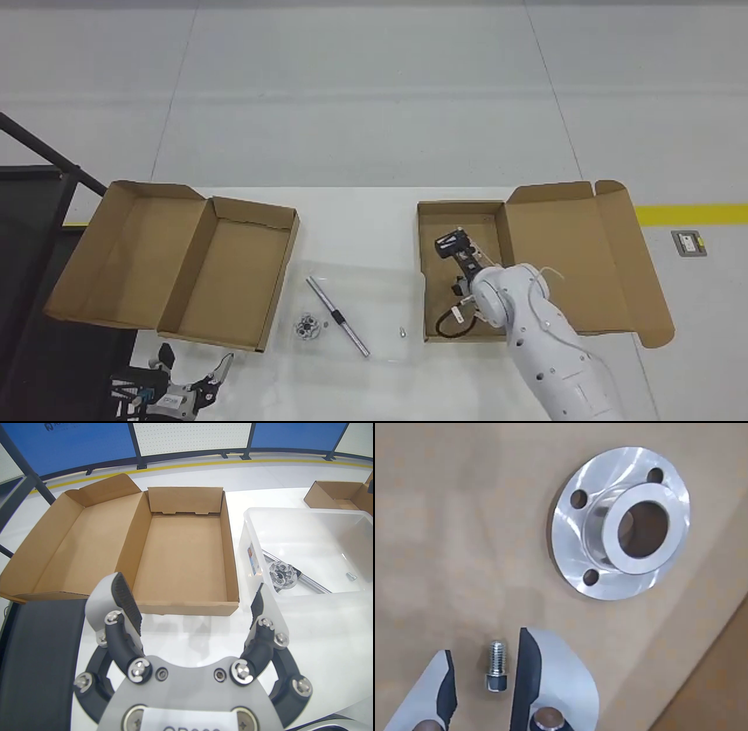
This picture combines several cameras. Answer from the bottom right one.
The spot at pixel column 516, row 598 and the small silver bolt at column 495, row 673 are 3.4 cm apart.
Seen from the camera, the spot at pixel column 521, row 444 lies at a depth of 11.6 cm.
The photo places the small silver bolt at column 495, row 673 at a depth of 12.7 cm.
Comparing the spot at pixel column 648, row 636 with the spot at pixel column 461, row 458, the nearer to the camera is the spot at pixel column 461, row 458.
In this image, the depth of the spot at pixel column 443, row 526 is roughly 11.6 cm.
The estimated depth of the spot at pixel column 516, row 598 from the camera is 12.9 cm.
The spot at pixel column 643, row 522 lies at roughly 13.0 cm from the camera.
